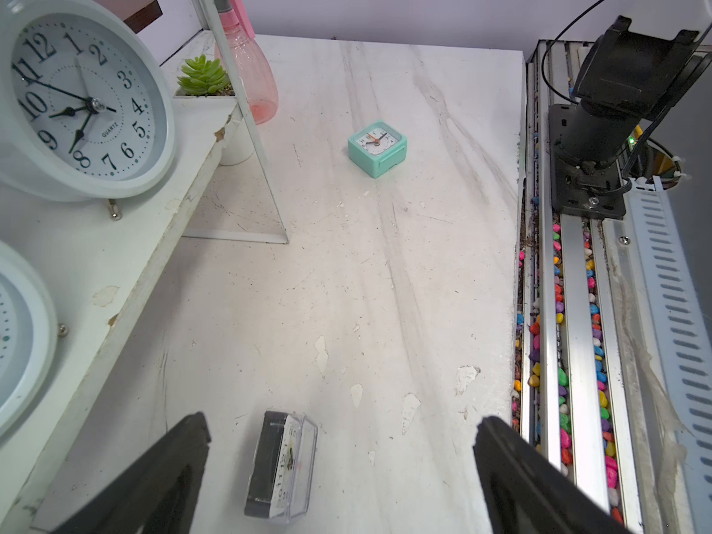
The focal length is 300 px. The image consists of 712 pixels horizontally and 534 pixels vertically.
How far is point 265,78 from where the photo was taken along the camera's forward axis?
46.6cm

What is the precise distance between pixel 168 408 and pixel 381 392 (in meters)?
0.194

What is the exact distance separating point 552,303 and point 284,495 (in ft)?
0.933

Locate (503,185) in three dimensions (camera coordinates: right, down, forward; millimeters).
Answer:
(188, -98, 391)

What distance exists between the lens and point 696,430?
0.789ft

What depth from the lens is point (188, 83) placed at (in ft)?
1.198

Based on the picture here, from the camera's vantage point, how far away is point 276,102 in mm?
498

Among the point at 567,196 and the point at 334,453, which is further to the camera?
the point at 567,196

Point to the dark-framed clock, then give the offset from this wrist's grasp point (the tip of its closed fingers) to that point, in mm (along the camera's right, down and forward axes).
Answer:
(281,464), offset (-46, 73, 102)

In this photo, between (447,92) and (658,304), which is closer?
(658,304)

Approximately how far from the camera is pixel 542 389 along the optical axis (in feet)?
0.881

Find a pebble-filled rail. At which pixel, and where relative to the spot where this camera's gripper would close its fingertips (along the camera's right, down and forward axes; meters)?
[535,323], offset (0.183, 0.004, 0.213)

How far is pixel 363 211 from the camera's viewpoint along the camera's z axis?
14.97 inches

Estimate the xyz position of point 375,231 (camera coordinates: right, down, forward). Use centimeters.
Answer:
(2.2, -4.0, 36.2)

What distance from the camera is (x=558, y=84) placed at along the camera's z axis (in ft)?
1.621

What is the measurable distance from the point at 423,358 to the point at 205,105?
0.268 meters

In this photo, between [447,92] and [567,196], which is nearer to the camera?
[567,196]

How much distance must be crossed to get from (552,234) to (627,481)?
0.218 meters

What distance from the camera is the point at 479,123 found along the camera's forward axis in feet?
1.514
